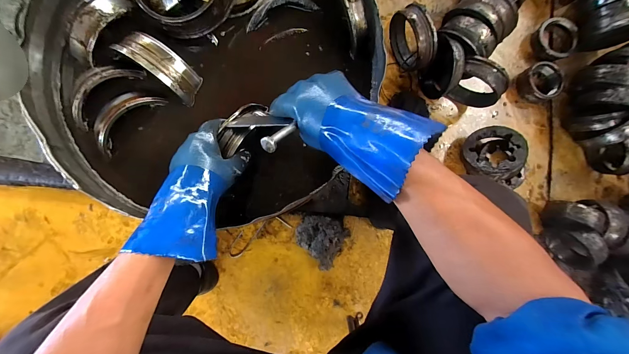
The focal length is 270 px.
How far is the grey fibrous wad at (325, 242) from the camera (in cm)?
80.9
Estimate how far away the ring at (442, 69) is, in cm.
83.5
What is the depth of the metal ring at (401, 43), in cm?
82.4
